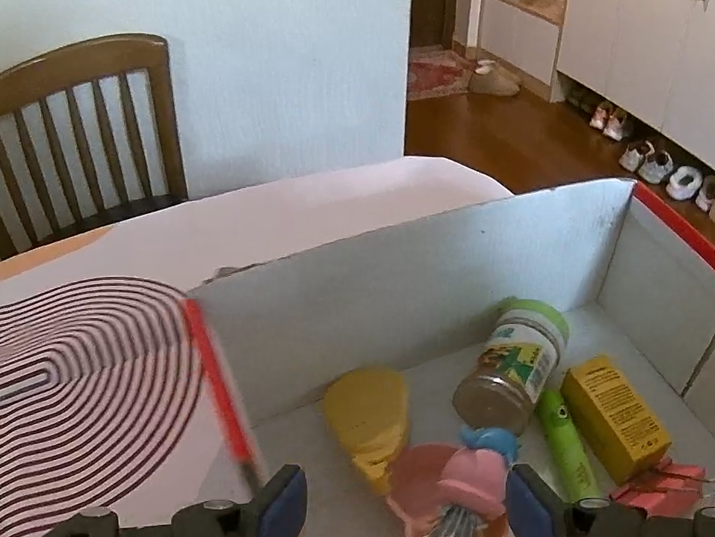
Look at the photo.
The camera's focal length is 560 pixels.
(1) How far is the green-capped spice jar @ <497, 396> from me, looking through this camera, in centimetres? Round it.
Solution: 30 centimetres
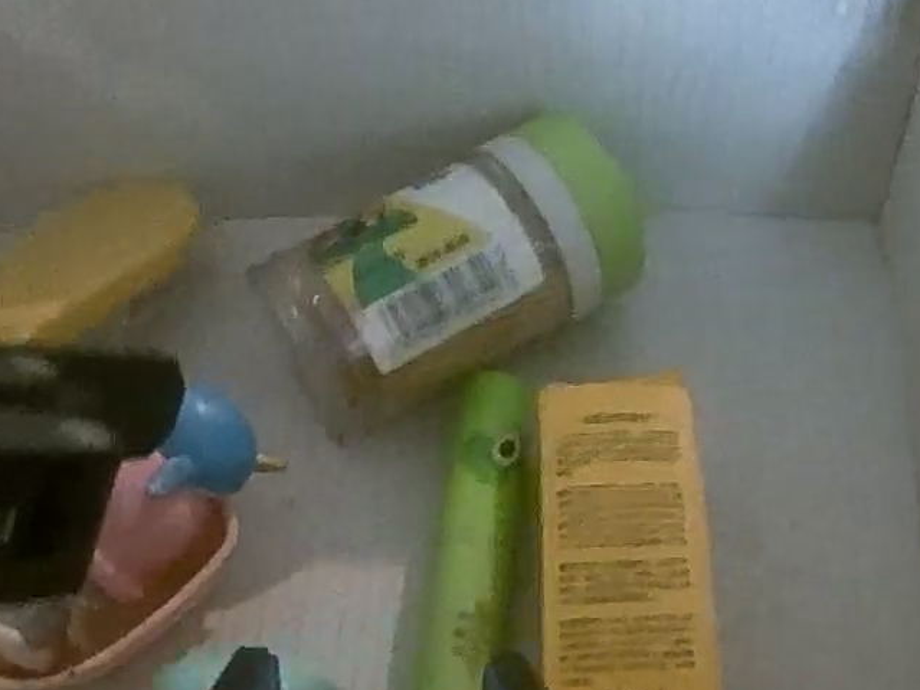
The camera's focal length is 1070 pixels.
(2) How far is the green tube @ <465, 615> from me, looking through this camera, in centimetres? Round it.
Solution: 21 centimetres
